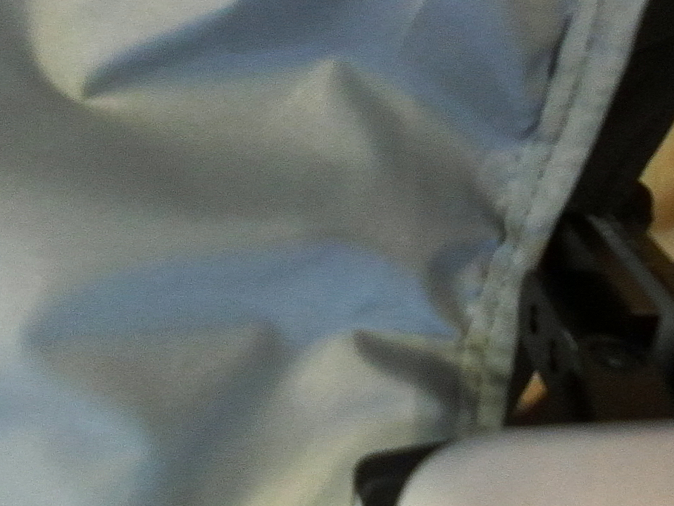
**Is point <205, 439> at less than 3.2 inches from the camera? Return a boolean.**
false

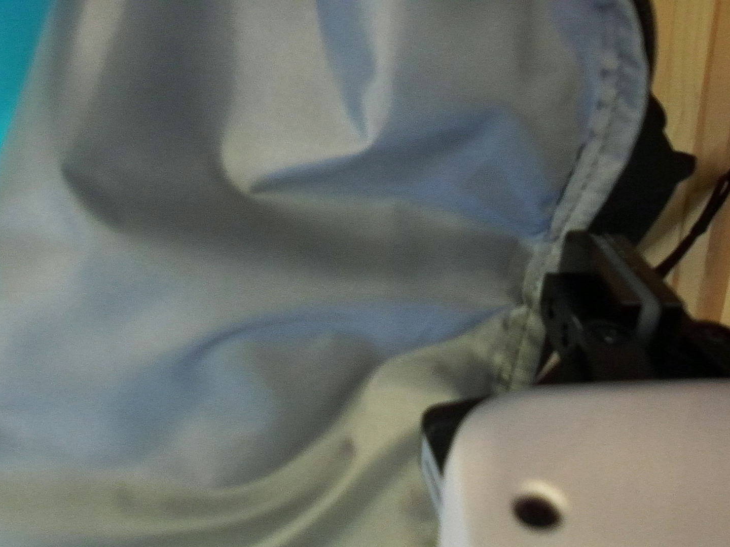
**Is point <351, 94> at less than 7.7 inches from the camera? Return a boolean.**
true

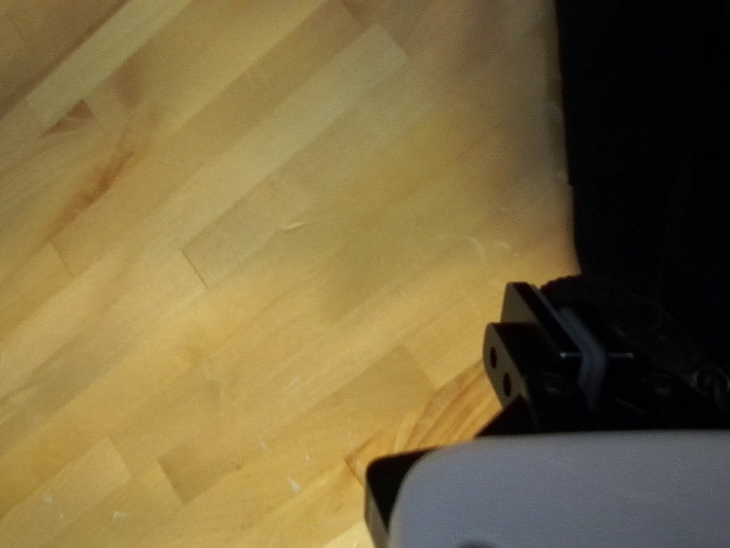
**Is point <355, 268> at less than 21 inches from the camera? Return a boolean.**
true

